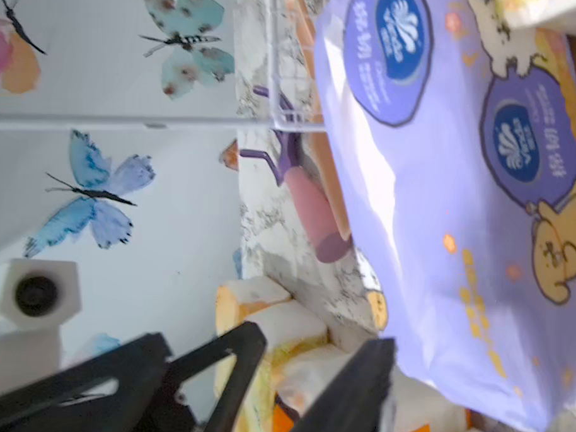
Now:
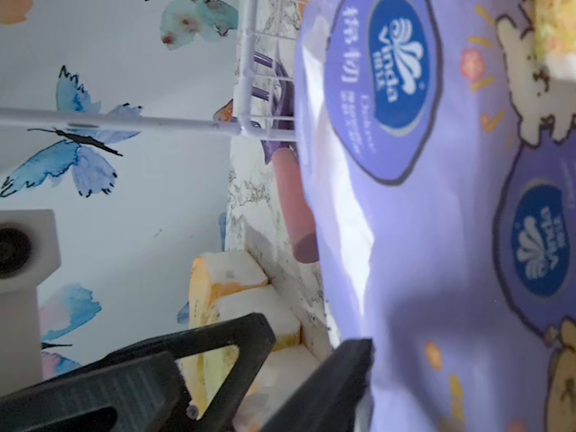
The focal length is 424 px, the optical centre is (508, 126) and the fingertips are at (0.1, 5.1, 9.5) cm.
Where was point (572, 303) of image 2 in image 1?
[545, 190]
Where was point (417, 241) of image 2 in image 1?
[428, 161]
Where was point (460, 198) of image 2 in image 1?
[454, 113]
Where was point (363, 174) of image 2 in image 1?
[381, 125]
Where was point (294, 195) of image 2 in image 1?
[311, 205]
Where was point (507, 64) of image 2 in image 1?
[477, 21]
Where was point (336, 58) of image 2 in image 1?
[352, 43]
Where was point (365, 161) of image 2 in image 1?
[382, 113]
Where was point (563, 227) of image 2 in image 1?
[532, 135]
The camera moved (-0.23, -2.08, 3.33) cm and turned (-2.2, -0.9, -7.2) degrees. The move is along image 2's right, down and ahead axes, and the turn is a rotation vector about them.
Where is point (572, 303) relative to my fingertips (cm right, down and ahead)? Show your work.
In image 1: (545, 190)
Lens distortion: small
Corrected for the turn = (545, 190) rotated by (2.2, 0.9, 7.2) degrees = (544, 178)
Shift in y = 178 - 303 = -125 px
Pixels from centre = 178 - 126 = 52 px
Depth = (focal length * move down - pixels from centre * move ahead) / shift = (424 * (-2.08) - 52 * 3.33) / (-125) = (-881.92 - 173.16) / (-125) = -1055.08 / (-125) = 8.4 cm
Right of the camera ~ 1.3 cm
Down from the camera ~ 3.3 cm
Offset = (right, down, depth) - fingertips = (1.3, 3.3, 8.4) - (0.1, 5.1, 9.5) = (1.2, -1.8, -1.1) cm
Between the fingers? no
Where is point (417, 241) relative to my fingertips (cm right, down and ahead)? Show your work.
In image 1: (428, 161)
Lens distortion: small
Corrected for the turn = (428, 161) rotated by (2.2, 0.9, 7.2) degrees = (432, 135)
Shift in y = 135 - 241 = -106 px
Pixels from centre = 135 - 126 = 9 px
Depth = (focal length * move down - pixels from centre * move ahead) / shift = (424 * (-2.08) - 9 * 3.33) / (-106) = (-881.92 - 29.97) / (-106) = -911.89 / (-106) = 8.6 cm
Right of the camera = (x - centre x) * depth / focal length = (417 - 508) * 8.6 / 424 = -1.8 cm
Down from the camera = (y - centre y) * depth / focal length = (241 - 126) * 8.6 / 424 = 2.3 cm
Offset = (right, down, depth) - fingertips = (-1.8, 2.3, 8.6) - (0.1, 5.1, 9.5) = (-1.9, -2.8, -0.9) cm
Between the fingers? no
